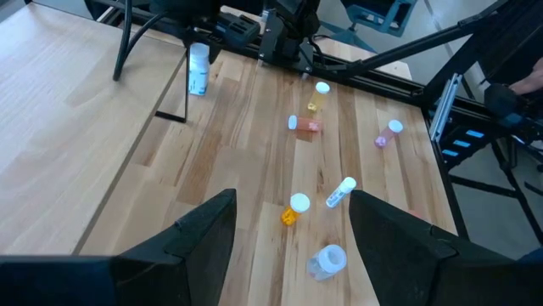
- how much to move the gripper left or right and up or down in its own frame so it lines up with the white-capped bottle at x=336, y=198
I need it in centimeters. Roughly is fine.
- Shift 9 cm right and 16 cm down.
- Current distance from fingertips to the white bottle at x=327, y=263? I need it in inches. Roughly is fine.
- About 10 in.
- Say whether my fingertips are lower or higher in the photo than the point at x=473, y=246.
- In the photo, the fingertips appear higher than the point at x=473, y=246.
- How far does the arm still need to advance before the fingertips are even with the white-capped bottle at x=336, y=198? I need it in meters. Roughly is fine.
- 0.29 m more.
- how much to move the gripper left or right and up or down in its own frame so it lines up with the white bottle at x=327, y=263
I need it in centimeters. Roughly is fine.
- You'd move 6 cm right and 19 cm down.
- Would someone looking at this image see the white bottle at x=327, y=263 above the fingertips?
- No.
